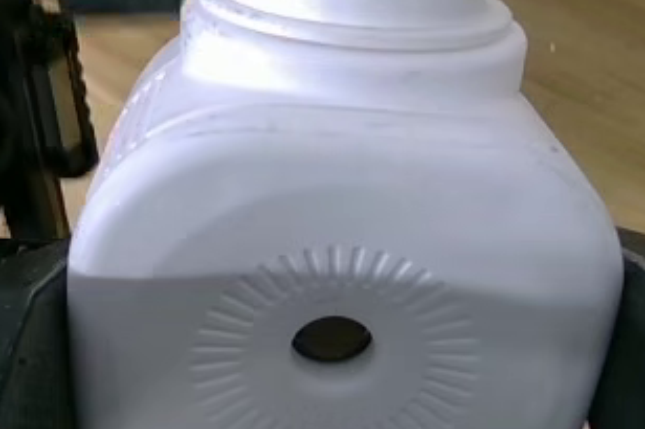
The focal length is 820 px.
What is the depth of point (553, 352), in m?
0.081
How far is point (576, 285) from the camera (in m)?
0.077
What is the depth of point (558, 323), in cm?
7.9
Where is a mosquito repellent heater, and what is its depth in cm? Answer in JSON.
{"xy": [340, 319], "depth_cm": 8.4}
